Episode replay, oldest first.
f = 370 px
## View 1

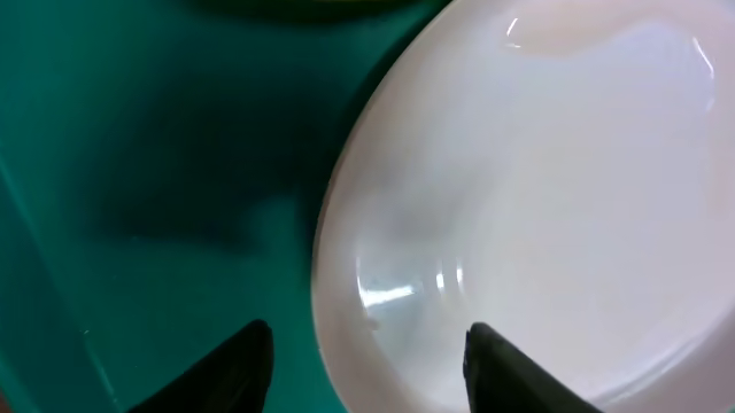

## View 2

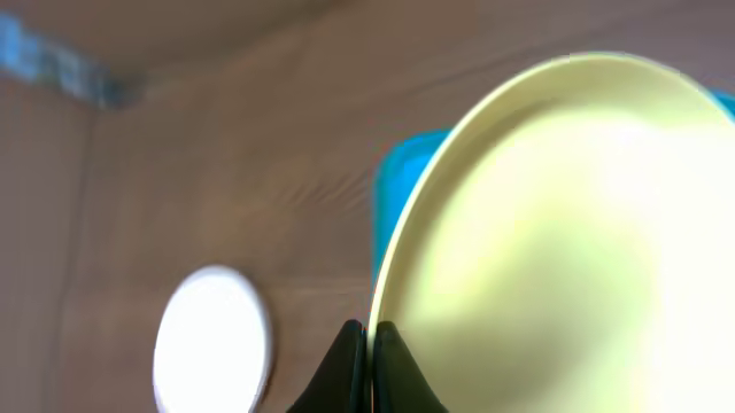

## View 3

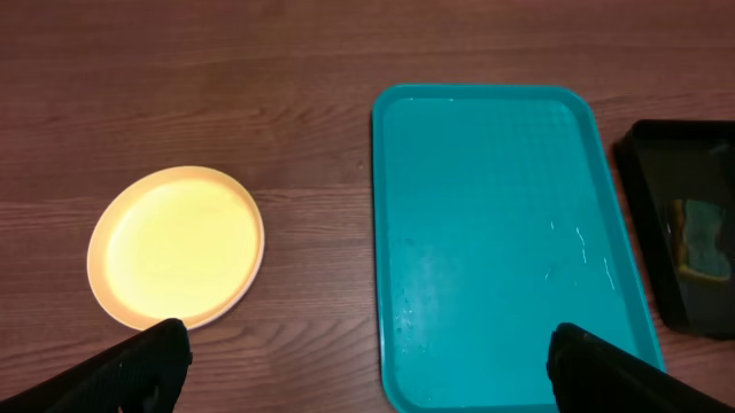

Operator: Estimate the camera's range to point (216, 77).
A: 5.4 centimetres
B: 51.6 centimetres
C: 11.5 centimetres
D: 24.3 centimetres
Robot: B
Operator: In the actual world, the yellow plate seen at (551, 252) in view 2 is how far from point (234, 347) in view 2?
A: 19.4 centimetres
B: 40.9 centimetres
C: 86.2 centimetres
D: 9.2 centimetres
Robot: B
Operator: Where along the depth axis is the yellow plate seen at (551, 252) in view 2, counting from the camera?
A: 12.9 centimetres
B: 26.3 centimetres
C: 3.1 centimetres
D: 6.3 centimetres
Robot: A
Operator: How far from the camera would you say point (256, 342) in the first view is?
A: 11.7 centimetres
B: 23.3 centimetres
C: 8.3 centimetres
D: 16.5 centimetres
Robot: C
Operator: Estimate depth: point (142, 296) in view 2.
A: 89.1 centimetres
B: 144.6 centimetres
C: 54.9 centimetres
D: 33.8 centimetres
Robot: C
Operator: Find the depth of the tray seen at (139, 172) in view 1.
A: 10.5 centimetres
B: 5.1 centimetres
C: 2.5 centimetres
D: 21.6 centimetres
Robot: A
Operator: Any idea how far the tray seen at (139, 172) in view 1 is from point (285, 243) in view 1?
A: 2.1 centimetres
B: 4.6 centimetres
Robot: B
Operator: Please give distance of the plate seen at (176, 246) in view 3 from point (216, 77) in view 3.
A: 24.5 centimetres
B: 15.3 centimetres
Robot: A
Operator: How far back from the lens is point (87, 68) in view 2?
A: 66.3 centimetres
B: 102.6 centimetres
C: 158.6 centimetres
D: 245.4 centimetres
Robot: A
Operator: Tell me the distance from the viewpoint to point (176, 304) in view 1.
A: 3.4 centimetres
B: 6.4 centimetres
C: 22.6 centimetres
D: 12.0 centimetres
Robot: D
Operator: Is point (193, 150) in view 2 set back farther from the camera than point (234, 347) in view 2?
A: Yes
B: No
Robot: A
